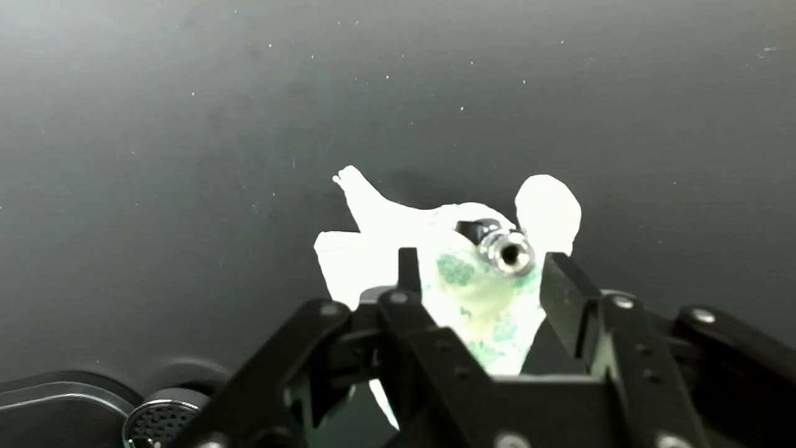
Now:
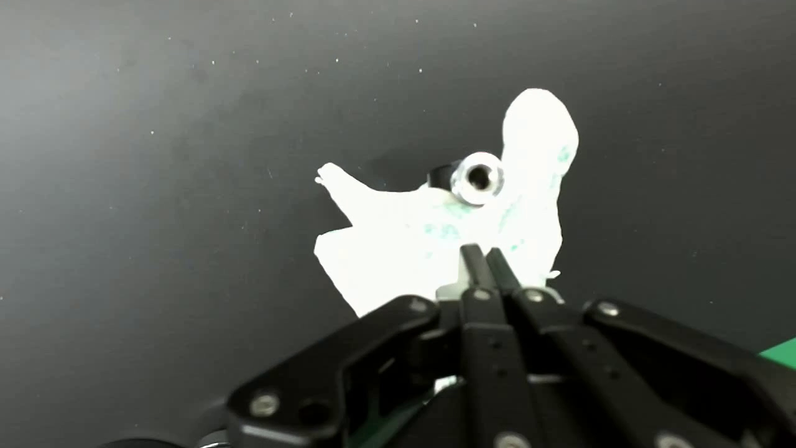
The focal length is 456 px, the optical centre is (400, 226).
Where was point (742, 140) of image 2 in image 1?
[732, 252]
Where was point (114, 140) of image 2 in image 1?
[154, 91]
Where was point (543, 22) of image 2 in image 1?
[586, 96]
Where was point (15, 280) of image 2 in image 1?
[18, 195]
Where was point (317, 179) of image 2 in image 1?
[335, 178]
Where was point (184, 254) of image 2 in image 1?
[190, 215]
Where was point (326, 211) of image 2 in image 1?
[335, 209]
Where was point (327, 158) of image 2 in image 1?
[351, 161]
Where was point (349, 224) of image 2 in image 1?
[357, 230]
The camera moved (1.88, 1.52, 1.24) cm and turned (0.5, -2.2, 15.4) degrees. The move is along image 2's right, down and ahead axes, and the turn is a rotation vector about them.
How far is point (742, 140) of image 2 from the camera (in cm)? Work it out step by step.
Same point in image 1: (732, 252)
Lens distortion: small
Corrected for the turn = (732, 252) rotated by (-0.5, 2.2, -15.4) degrees = (755, 163)
Disparity in y = 163 - 140 = 23 px
Pixels from centre = 163 - 226 = -63 px
Depth = (focal length * move down - pixels from centre * move ahead) / disparity = (456 * 1.52 - (-63) * 1.24) / 23 = (693.12 - (-78.12)) / 23 = 771.24 / 23 = 33.5 cm
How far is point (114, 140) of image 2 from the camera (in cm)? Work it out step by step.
Same point in image 1: (154, 91)
Lens distortion: small
Corrected for the turn = (154, 91) rotated by (-0.5, 2.2, -15.4) degrees = (151, 164)
Disparity in x = 151 - 114 = 37 px
Pixels from centre = 151 - 400 = -249 px
Depth = (focal length * move right - pixels from centre * move ahead) / disparity = (456 * 1.88 - (-249) * 1.24) / 37 = (857.28 - (-308.76)) / 37 = 1166.04 / 37 = 31.5 cm
